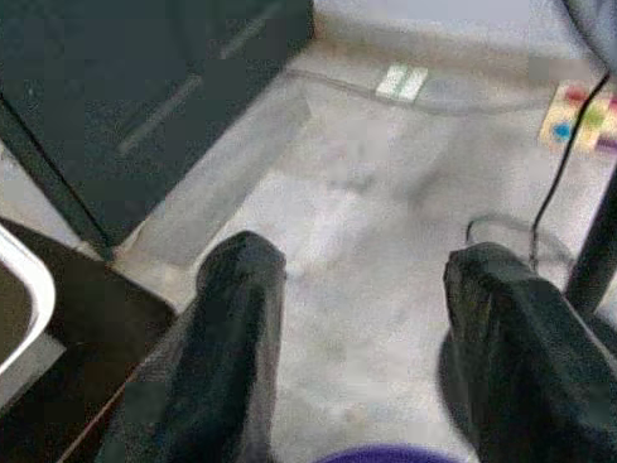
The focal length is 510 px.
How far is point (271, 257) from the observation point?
0.291 feet

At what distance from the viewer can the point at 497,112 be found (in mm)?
1029

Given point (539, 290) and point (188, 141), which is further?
point (188, 141)

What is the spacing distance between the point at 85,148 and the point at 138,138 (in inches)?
3.94

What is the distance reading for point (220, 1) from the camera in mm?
976

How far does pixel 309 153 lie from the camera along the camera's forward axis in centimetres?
103.6

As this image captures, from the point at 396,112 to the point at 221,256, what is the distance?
3.411ft

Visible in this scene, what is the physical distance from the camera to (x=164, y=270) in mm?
917

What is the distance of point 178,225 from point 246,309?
93.8 cm

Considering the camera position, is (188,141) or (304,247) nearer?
(304,247)

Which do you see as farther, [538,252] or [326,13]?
[326,13]

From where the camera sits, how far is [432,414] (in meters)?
0.700

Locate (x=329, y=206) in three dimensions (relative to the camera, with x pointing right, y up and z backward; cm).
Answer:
(3.9, 4.6, -94.6)

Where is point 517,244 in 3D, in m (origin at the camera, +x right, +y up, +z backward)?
(0.345, -0.021, -0.833)

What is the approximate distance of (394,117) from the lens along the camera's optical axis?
106.6 centimetres

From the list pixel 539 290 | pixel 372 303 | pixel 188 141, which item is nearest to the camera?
pixel 539 290

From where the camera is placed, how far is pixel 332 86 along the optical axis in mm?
1157

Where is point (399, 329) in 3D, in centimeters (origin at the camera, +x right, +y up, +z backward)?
(13.9, -15.1, -78.1)

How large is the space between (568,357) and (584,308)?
549 mm

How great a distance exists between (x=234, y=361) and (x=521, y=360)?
0.036 m

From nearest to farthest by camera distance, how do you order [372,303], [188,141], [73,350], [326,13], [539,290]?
1. [539,290]
2. [73,350]
3. [372,303]
4. [188,141]
5. [326,13]

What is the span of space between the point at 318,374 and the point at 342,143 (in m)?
0.484

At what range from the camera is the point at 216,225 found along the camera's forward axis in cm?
96.2
